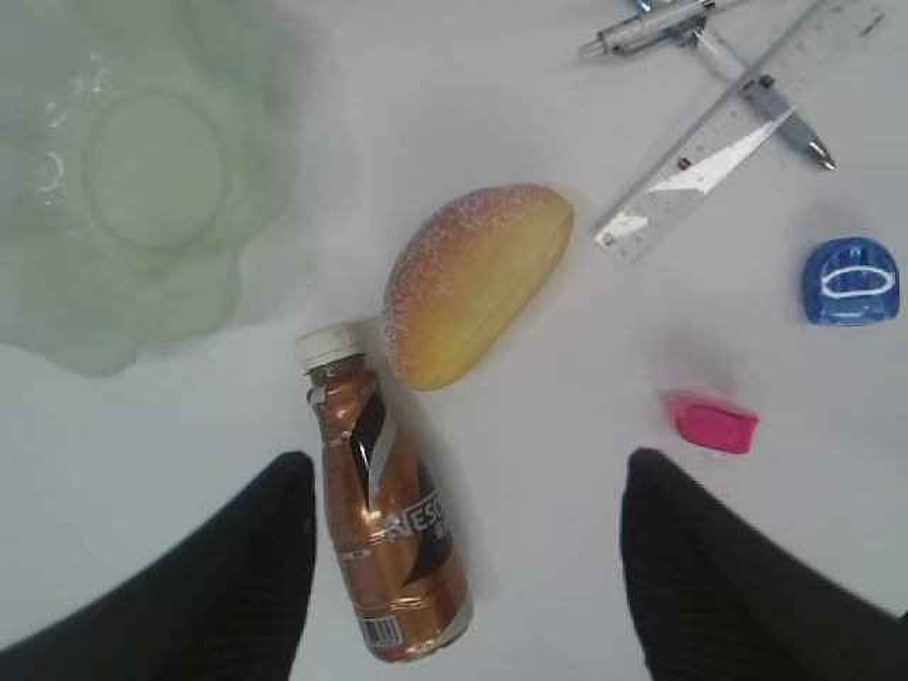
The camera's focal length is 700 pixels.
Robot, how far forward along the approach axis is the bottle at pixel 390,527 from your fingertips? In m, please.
approximately 0.171 m
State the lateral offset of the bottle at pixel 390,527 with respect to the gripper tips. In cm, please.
3.4 cm to the left
